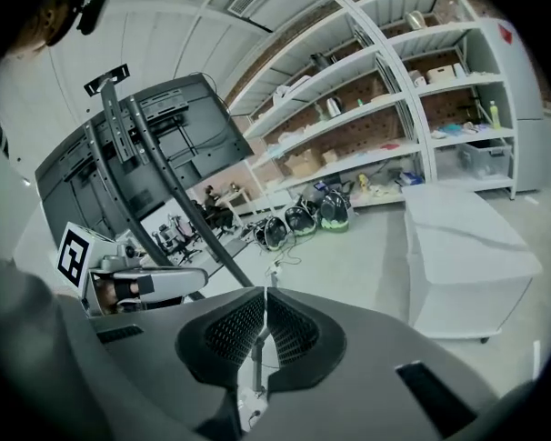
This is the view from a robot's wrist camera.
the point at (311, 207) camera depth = 161 centimeters.
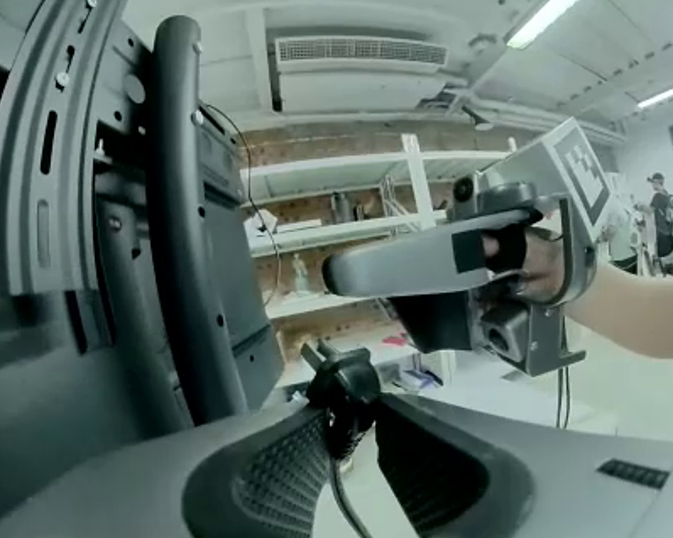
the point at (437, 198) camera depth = 232 centimeters.
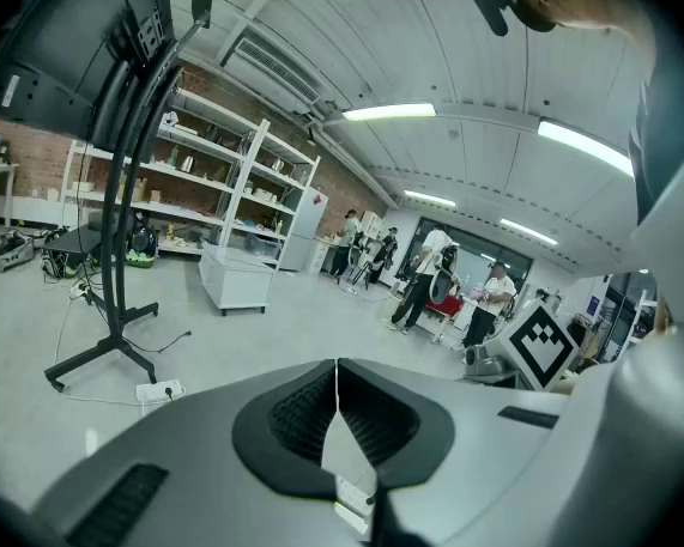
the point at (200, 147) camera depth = 169 centimeters.
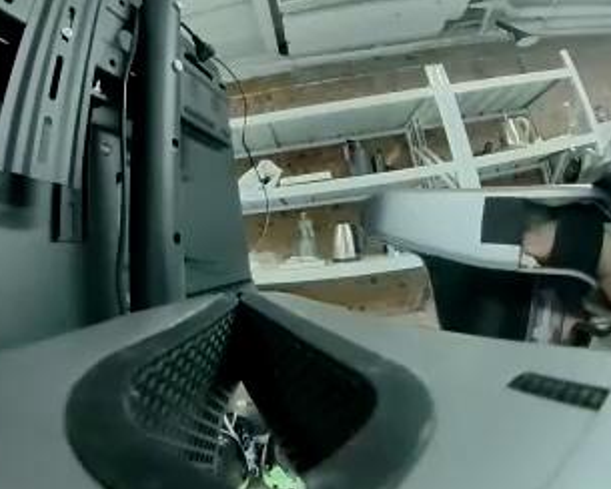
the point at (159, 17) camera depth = 24 centimeters.
